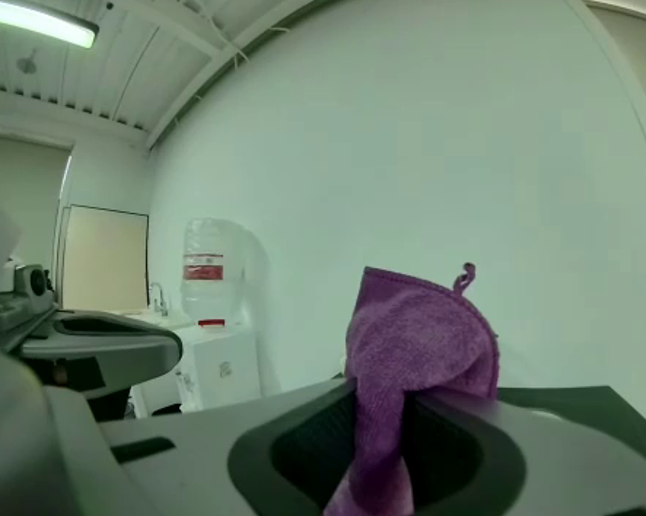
Could you check if the point at column 327, row 86 is closer to the camera than 190 centimetres?
=> Yes
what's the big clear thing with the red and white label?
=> it's a large water bottle sitting upside down on a dispenser.
I'd like the distance from the camera to the point at column 184, row 372. (in cm) Roughly is fine.
=> 79 centimetres
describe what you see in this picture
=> a purple cloth is held up by a dark gripper in a white-walled room, with a water dispenser, a sink tap and some grey equipment off to the left.
What's the camera depth reading for the cloth at column 404, row 353? (in cm) Roughly is fine.
=> 9 centimetres
Report the depth value at the point at column 559, row 376. (in cm) Roughly is fine.
=> 31 centimetres
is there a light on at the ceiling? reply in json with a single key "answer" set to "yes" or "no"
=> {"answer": "yes"}
